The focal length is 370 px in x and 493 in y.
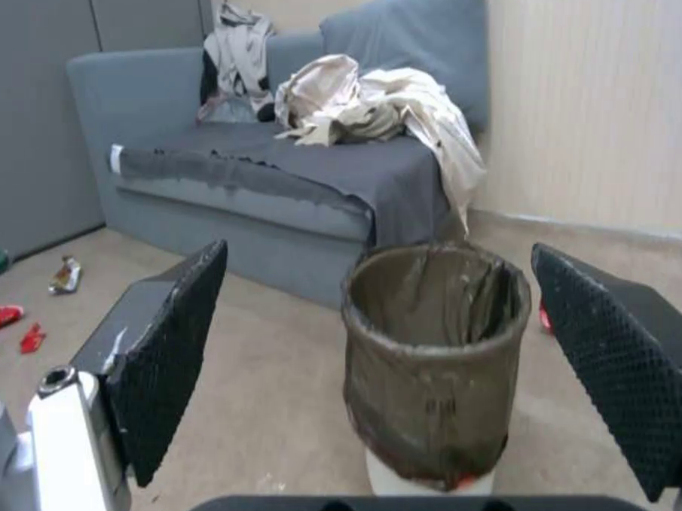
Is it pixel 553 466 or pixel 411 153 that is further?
pixel 411 153

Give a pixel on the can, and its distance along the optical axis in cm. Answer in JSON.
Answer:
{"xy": [434, 363], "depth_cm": 39.7}

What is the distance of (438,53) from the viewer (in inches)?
48.65

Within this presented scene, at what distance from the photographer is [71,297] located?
116.2 centimetres

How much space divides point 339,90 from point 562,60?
728 millimetres

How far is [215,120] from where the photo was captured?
169.5 centimetres

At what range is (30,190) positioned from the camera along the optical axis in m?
1.457

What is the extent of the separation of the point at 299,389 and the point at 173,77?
140.4 cm

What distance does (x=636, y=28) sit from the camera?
108.6cm

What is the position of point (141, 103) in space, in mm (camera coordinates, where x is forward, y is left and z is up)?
(1579, 859, 491)

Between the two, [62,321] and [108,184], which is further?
[108,184]

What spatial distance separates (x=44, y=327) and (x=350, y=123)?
0.979 meters

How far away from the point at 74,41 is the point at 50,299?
847 millimetres

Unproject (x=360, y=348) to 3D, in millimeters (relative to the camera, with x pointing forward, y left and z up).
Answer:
(458, -24, -87)

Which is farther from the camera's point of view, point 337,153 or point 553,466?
point 337,153

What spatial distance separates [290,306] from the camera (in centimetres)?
101.5

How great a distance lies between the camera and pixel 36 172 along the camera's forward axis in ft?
4.795

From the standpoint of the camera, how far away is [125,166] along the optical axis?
136.6cm
